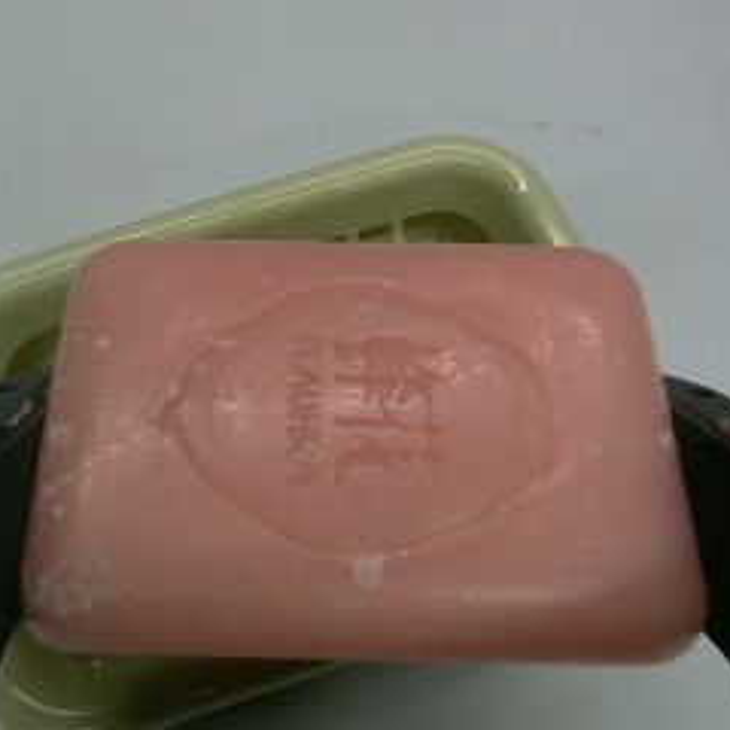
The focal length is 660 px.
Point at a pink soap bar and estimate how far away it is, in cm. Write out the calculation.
Location: (360, 476)
Opposite edges: (42, 445), (672, 455)
Apparent size = √((672 − 42)² + (455 − 445)²) = 630 px
Actual size ≈ 6.8 cm
Distance = focal length × actual size ÷ apparent size = 660 × 6.8 ÷ 630 = 7.1 cm
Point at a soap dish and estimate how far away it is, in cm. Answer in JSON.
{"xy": [442, 190], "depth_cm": 13.3}
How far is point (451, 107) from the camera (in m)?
0.175
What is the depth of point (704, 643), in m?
0.123
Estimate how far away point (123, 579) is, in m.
0.063
